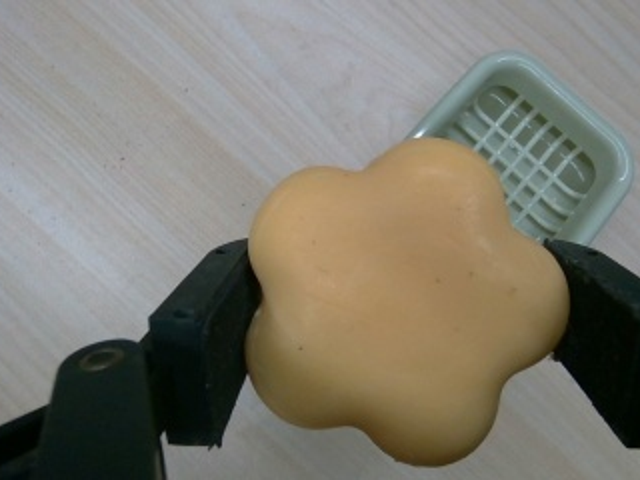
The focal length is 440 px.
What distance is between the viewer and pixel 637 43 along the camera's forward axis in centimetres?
21.2

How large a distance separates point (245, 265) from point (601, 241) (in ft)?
0.624

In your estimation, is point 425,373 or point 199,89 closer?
point 425,373

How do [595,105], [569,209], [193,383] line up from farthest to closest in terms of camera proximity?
1. [595,105]
2. [569,209]
3. [193,383]

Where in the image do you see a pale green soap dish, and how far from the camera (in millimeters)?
(537, 141), 190 millimeters

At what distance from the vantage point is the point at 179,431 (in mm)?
72

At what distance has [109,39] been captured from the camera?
21.2 cm

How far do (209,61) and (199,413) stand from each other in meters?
0.182

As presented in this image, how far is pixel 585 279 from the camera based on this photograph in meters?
0.076

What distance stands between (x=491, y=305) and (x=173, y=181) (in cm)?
16.7

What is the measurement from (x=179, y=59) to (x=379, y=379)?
191 mm

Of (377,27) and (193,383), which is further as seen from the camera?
(377,27)

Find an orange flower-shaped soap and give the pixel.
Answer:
(403, 301)

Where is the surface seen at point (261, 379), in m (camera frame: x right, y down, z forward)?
(-0.011, 0.026, 0.081)

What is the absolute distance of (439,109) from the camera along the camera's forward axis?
17.7 centimetres

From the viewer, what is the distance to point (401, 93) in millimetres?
209

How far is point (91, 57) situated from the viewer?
211mm

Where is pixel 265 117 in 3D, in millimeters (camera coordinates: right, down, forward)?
(-25, -58, 208)

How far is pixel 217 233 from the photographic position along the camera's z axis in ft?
0.662
